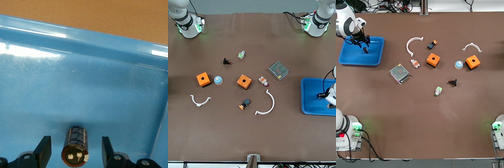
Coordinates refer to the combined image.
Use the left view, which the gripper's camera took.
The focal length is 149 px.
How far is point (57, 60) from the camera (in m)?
0.186
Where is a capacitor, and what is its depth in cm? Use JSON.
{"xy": [75, 146], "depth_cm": 15.5}
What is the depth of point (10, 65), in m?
0.187
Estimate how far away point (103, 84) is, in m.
0.193
